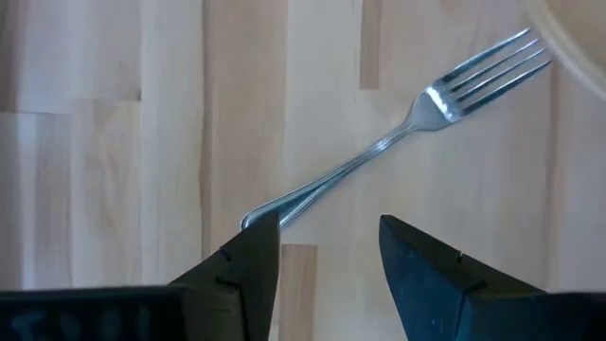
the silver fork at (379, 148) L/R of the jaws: right
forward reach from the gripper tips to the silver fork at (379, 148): 8.3 centimetres
